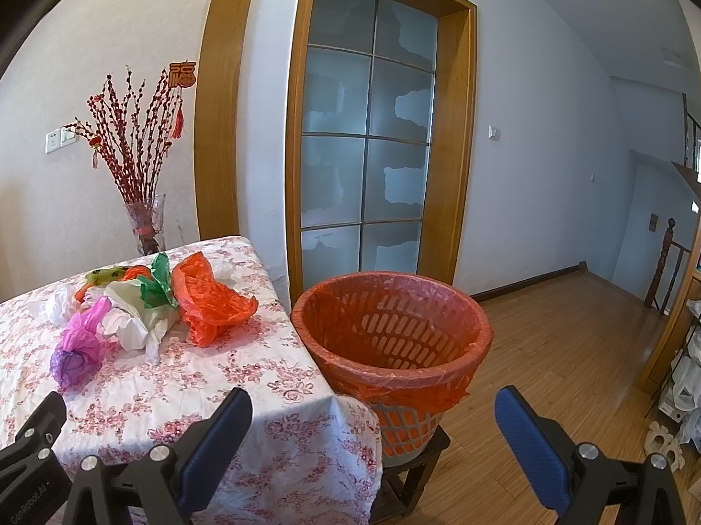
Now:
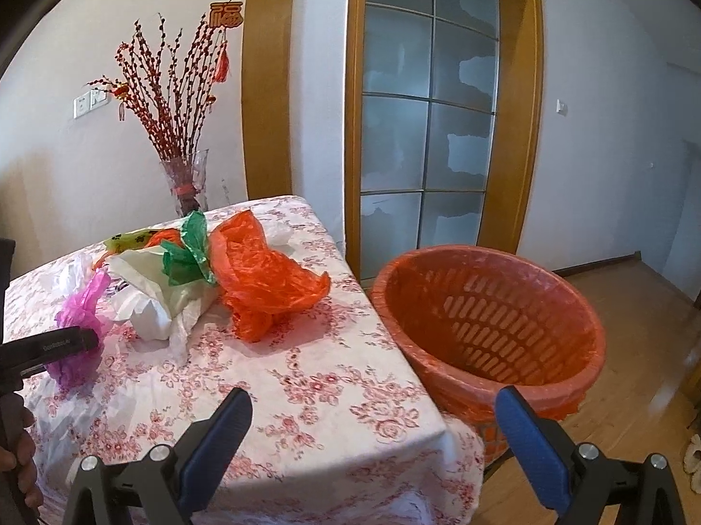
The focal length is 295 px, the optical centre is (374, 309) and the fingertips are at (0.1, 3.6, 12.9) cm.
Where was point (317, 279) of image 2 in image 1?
[248, 302]
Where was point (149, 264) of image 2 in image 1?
[129, 292]
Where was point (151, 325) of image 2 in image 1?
[132, 338]
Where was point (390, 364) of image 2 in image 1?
[297, 357]
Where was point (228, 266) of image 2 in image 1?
[187, 293]
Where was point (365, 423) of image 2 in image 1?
[276, 392]
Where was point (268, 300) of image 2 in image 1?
[214, 316]
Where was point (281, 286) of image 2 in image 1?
[223, 307]
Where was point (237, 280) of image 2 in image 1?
[193, 303]
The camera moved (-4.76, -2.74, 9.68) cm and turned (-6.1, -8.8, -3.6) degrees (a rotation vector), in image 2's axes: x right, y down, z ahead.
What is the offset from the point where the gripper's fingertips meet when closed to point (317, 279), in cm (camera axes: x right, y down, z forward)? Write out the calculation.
Match in image 1: (248, 302)
Lens distortion: too large to triangulate
Estimated depth ≈ 25.4 cm
Right of the camera = (x - centre x) × depth / focal length = (317 - 374) × 25.4 / 295 = -4.9 cm
Down from the camera = (y - centre y) × depth / focal length = (279 - 309) × 25.4 / 295 = -2.6 cm
From the fingertips = (right, down, depth) - fingertips = (-4.9, -2.6, 25.4) - (0.1, 3.6, 12.9) = (-5.0, -6.2, 12.5) cm
Between the fingers? no
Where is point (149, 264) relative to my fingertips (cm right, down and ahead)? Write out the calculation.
Match in image 1: (129, 292)
Lens distortion: too large to triangulate
Estimated depth ≈ 20.1 cm
Right of the camera ≈ -19.8 cm
Down from the camera ≈ -4.0 cm
From the fingertips = (right, down, depth) - fingertips = (-19.8, -4.0, 20.1) - (0.1, 3.6, 12.9) = (-19.9, -7.6, 7.2) cm
Between the fingers? no
